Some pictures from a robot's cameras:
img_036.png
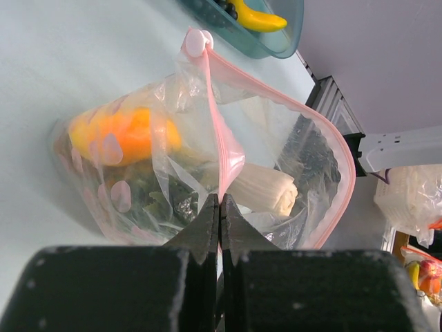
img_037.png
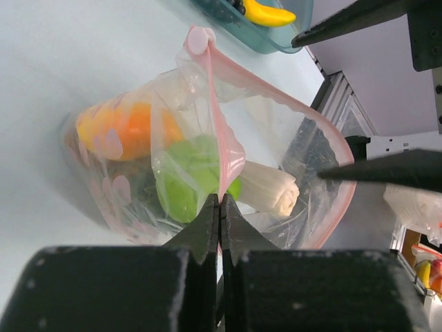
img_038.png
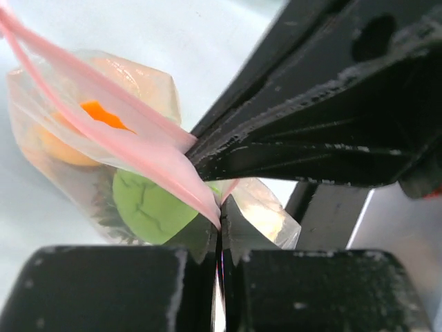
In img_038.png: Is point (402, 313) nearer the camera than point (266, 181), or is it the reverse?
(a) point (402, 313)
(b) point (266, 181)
(a) point (402, 313)
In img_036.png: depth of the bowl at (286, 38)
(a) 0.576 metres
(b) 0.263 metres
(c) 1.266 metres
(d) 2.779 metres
(a) 0.576 metres
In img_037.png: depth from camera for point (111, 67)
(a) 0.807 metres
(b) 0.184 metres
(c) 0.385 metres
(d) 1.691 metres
(c) 0.385 metres
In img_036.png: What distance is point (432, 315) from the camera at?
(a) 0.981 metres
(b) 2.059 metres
(a) 0.981 metres
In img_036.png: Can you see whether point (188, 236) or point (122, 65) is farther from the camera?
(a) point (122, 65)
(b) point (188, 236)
(a) point (122, 65)
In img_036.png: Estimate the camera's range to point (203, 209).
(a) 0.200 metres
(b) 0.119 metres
(b) 0.119 metres
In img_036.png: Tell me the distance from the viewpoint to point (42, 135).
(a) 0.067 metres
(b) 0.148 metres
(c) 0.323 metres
(c) 0.323 metres
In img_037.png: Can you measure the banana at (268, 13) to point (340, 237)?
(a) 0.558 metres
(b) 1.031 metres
(a) 0.558 metres
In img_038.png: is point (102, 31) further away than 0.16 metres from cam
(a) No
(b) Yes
(b) Yes
